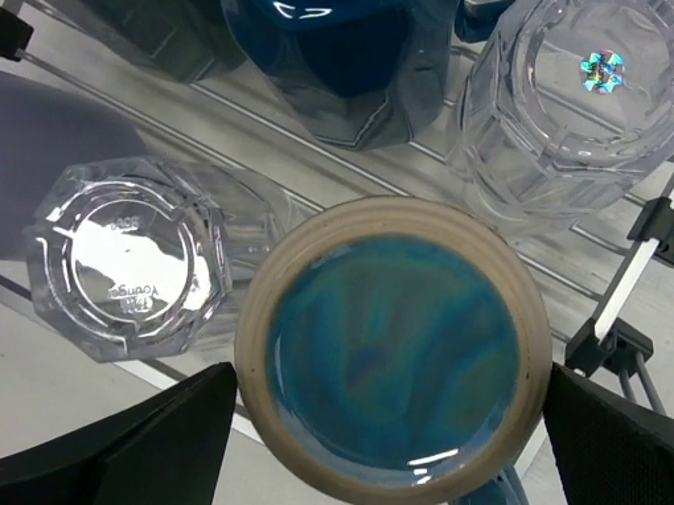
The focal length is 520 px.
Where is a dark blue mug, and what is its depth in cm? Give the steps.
Pixel: (394, 341)
Opposite edges: (235, 362), (544, 388)
Size in the image = √((544 − 235)² + (388 − 362)²) = 310 px
True size ≈ 8.0 cm
Depth = focal length × true size ÷ size in the image = 520 × 8.0 ÷ 310 = 13.4 cm
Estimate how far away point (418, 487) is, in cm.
13.4
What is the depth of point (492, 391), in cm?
13.1
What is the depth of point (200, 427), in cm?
12.0
